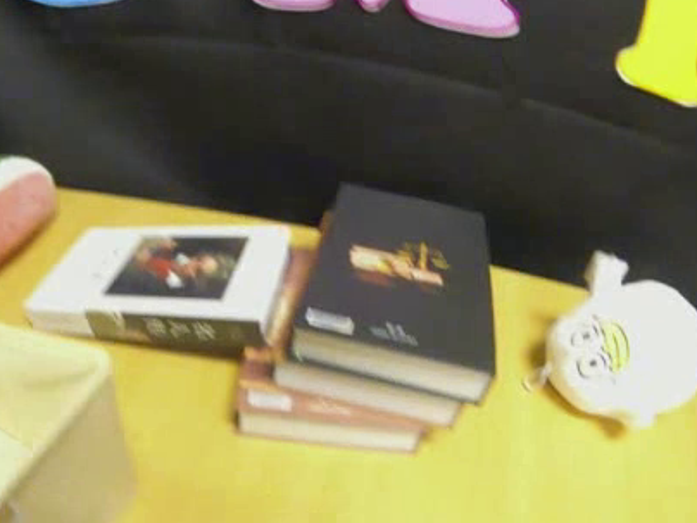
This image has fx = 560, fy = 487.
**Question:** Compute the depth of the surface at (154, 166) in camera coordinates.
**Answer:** Roughly 835 millimeters.

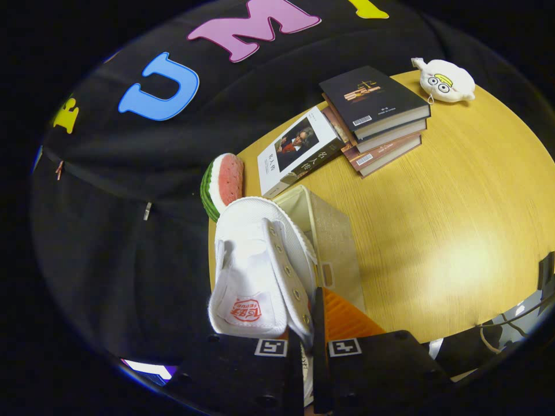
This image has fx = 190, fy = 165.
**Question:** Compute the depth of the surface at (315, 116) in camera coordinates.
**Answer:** Roughly 426 millimeters.

